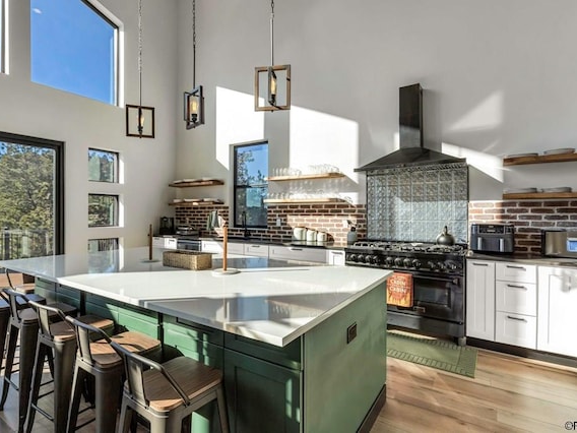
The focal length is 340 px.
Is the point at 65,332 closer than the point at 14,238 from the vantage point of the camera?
Yes

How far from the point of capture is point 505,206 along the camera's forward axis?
3.64 meters

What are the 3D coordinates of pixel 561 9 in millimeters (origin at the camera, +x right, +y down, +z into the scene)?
(2704, -2051, 3395)

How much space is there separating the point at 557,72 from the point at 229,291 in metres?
3.88

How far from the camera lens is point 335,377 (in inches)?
63.3

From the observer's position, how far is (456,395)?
2.42m

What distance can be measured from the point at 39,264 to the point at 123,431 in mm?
1853

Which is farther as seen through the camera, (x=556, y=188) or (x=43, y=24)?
(x=43, y=24)

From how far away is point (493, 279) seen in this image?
10.3ft

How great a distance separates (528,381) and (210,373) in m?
2.55

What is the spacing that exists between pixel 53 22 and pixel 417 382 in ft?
20.4

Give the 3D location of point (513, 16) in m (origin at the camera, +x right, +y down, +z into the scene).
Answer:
(2.37, -2.11, 3.60)

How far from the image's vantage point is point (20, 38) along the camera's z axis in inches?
168

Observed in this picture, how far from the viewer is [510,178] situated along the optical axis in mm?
3620

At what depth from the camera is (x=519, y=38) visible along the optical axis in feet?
11.7

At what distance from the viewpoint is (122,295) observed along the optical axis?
1.68 meters

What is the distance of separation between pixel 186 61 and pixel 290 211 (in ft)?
12.2

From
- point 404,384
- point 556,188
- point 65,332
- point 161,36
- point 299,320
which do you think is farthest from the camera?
point 161,36

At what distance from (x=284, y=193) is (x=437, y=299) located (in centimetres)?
261

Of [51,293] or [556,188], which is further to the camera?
[556,188]

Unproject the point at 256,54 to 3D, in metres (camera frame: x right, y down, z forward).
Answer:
(-0.52, -2.62, 5.44)

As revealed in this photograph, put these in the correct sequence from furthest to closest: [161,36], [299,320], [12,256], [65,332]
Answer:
[161,36], [12,256], [65,332], [299,320]

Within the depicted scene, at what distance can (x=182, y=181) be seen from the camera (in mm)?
5970
